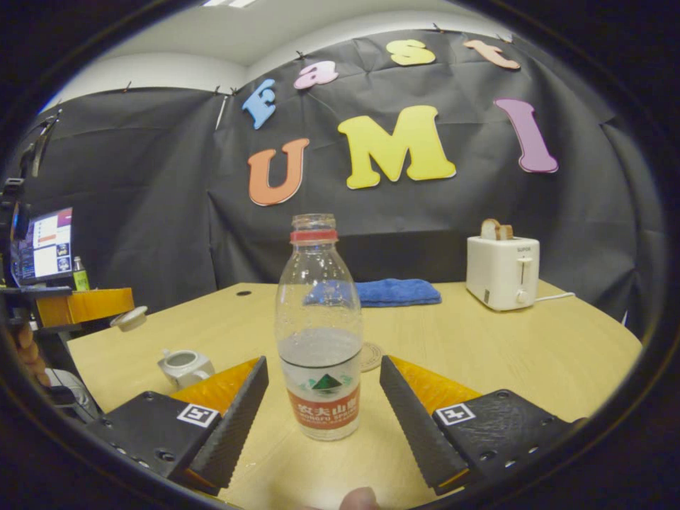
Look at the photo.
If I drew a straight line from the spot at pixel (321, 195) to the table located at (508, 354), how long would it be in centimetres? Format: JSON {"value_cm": 77.6}
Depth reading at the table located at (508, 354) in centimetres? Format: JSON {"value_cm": 24.2}
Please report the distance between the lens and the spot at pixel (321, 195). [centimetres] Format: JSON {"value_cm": 83.0}
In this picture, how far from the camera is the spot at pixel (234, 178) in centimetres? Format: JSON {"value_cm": 96.4}
